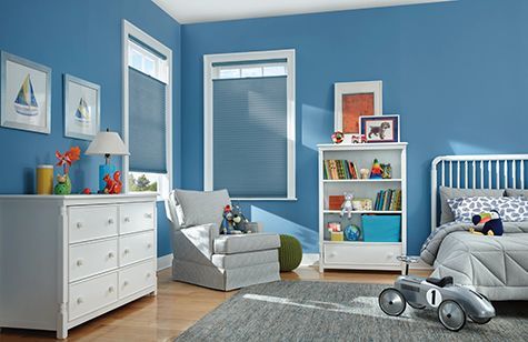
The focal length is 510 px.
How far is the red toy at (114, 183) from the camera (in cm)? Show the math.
Edges: (116, 170), (116, 194)
True size ≈ 16.8 cm
Size in pixels = 194 − 170 = 24 px
Distance from the camera = focal length × true size / size in pixels = 510 × 16.8 / 24 = 357.0 cm
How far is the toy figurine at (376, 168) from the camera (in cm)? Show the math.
Edges: (376, 158), (375, 178)
True size ≈ 20.2 cm
Size in pixels = √((376 − 375)² + (178 − 158)²) = 20 px
Distance from the camera = focal length × true size / size in pixels = 510 × 20.2 / 20 = 515.1 cm
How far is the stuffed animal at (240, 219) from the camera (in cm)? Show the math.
Edges: (237, 205), (237, 230)
True size ≈ 23.1 cm
Size in pixels = 230 − 205 = 25 px
Distance from the camera = focal length × true size / size in pixels = 510 × 23.1 / 25 = 471.2 cm
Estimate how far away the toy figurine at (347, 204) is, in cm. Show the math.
Edges: (351, 193), (347, 217)
True size ≈ 25.1 cm
Size in pixels = √((351 − 347)² + (217 − 193)²) = 24 px
Distance from the camera = focal length × true size / size in pixels = 510 × 25.1 / 24 = 533.4 cm
